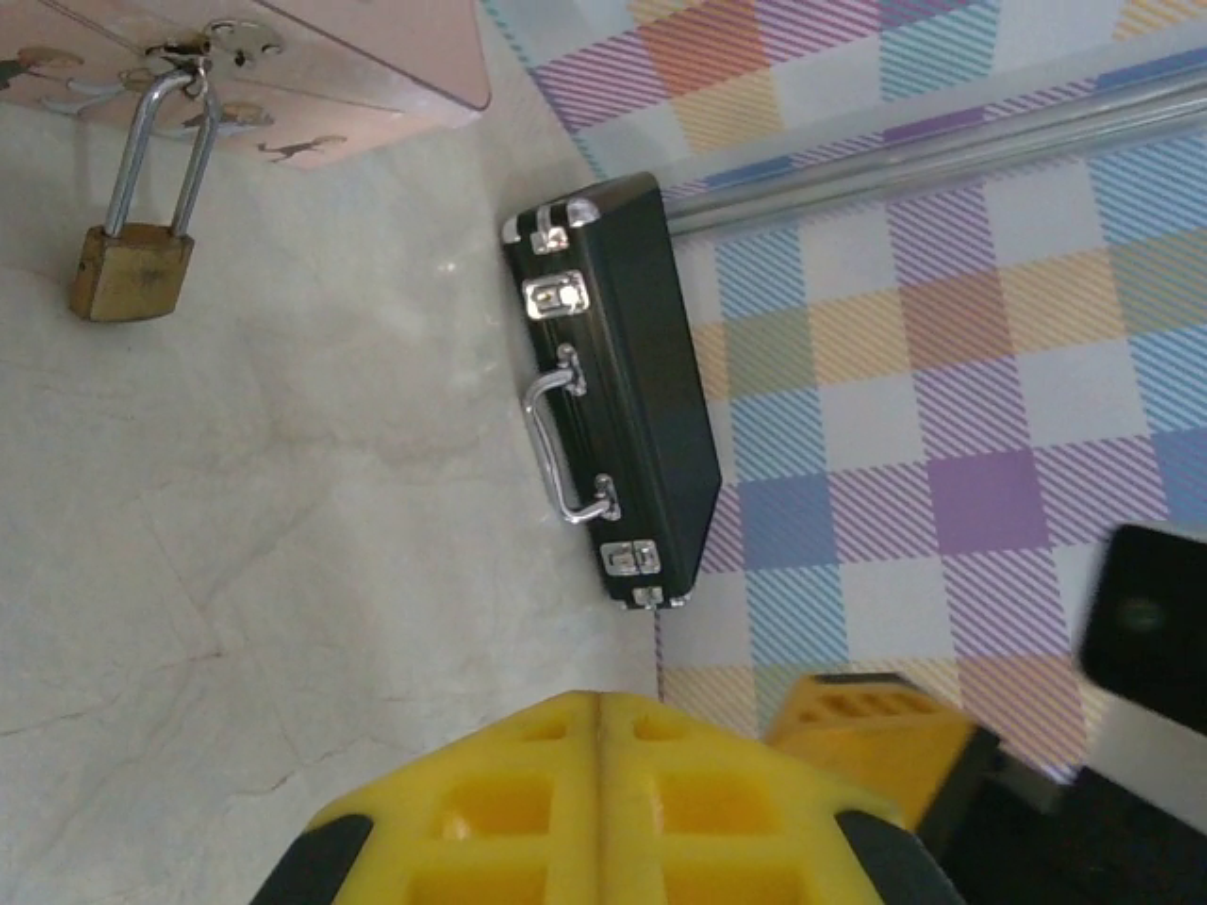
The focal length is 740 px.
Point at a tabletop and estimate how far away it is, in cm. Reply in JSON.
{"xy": [285, 530], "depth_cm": 27.5}
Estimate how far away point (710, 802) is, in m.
0.071
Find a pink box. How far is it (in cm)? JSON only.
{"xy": [361, 46], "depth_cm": 21.1}
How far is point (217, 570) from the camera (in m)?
0.244
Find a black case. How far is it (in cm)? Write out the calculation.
Location: (613, 378)
Endpoints: (569, 195), (657, 610)
Apparent span = sqrt((657 - 569)^2 + (610 - 195)^2) = 424 px
Real span: about 29.7 cm
Distance from the camera = focal length * real span / apparent span = 740 * 29.7 / 424 = 51.8 cm
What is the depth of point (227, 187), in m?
0.269
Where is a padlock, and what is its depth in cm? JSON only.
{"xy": [131, 274], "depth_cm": 20.6}
